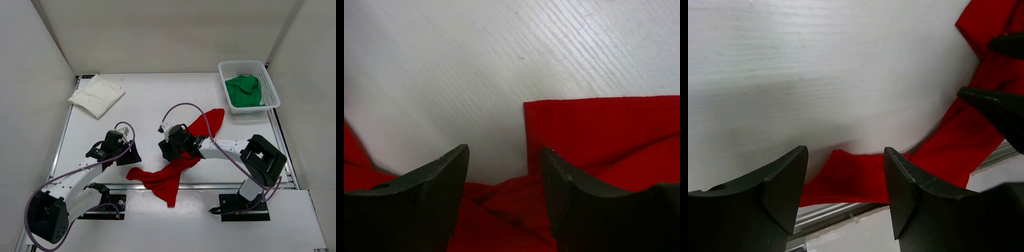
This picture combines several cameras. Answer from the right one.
- Give the 3D distance separating the red t-shirt at (x=960, y=141) and the spot at pixel (x=797, y=133).
- 18.0 cm.
- The spot at pixel (x=797, y=133) nearer to the lens than the red t-shirt at (x=960, y=141)? Write 1 for yes and 0 for no.
- 1
- Farther one, the spot at pixel (x=1008, y=25) or the spot at pixel (x=746, y=161)?
- The spot at pixel (x=1008, y=25).
- closest to cam between the spot at pixel (x=710, y=97) and the spot at pixel (x=993, y=22)?
- The spot at pixel (x=710, y=97).
- is the camera less than 9 cm away from the spot at pixel (x=948, y=131)
Write 1 for yes and 0 for no.
- 0
